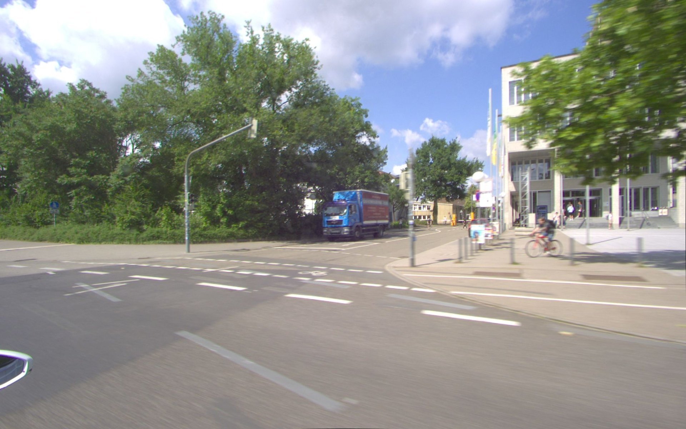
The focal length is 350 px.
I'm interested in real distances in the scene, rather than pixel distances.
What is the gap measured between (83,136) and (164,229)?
1386 centimetres

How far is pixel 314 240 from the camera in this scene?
1113 inches

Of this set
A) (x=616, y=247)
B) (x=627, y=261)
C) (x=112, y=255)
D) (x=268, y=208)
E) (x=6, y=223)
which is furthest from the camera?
(x=6, y=223)

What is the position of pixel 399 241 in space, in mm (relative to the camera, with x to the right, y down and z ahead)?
(4054, 1405, 25306)

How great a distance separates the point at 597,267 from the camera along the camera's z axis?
10521 mm

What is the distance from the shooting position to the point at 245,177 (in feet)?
107

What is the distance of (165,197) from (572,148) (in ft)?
94.0

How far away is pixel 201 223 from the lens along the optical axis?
1065 inches

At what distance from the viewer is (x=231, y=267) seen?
11.6 metres

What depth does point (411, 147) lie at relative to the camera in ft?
39.4

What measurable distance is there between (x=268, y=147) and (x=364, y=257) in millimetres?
15774

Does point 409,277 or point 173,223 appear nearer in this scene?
point 409,277

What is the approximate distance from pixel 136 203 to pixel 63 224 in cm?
785

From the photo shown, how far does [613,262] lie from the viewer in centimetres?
1197

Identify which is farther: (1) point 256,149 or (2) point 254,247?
(1) point 256,149

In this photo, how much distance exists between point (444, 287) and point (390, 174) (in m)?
45.0

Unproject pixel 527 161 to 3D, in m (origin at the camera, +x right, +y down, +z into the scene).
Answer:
(24.54, -7.68, 46.90)

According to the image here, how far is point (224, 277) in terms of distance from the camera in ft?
31.6

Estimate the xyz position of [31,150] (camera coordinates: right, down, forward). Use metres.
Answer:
(-23.34, -5.06, 26.25)

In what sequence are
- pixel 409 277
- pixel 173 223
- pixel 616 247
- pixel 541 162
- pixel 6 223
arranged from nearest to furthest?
pixel 409 277 < pixel 616 247 < pixel 173 223 < pixel 6 223 < pixel 541 162

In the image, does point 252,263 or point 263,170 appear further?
point 263,170

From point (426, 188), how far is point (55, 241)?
6128 centimetres

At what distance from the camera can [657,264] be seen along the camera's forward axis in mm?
11197
